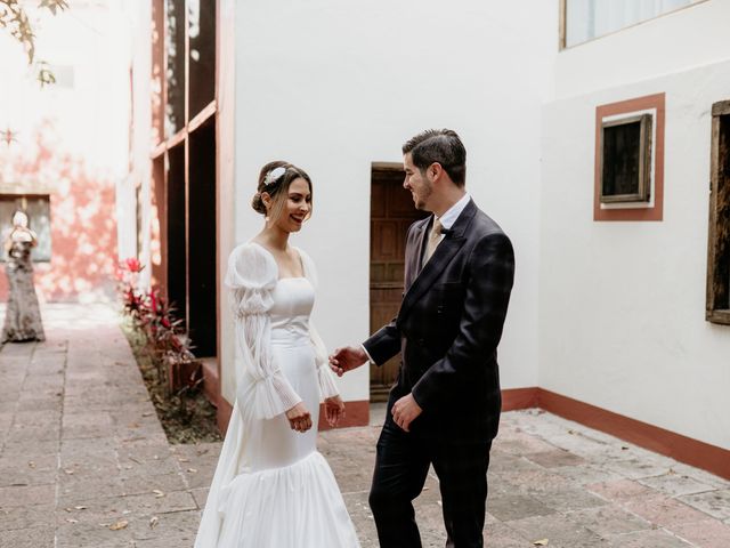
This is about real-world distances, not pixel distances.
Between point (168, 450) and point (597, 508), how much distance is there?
3328 mm

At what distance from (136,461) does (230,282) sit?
313 centimetres

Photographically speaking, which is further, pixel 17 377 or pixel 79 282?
pixel 79 282

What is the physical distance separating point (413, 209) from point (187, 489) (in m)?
3.68

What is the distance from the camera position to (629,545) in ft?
14.4

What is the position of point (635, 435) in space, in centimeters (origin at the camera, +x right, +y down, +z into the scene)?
(217, 129, 636)

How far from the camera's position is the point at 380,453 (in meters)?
3.34

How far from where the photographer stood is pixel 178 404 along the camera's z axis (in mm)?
8000

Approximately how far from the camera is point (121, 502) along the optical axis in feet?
16.7

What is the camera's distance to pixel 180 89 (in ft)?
33.5

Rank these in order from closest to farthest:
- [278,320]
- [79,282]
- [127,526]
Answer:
[278,320]
[127,526]
[79,282]

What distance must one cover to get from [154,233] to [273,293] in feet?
29.4

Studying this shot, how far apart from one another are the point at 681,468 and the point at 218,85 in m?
4.82

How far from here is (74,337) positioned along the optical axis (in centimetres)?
1286

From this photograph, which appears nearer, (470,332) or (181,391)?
(470,332)

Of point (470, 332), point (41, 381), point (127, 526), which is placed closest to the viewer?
point (470, 332)

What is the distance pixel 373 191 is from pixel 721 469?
3886 millimetres

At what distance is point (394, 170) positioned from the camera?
726 centimetres

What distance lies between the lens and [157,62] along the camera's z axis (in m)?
11.5

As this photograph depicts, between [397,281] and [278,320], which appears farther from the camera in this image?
[397,281]

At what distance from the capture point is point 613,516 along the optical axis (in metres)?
4.84

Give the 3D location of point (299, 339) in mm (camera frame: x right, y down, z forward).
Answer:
(-301, 301, 3654)

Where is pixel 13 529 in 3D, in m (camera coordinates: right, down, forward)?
(-2.06, 1.49, 4.65)
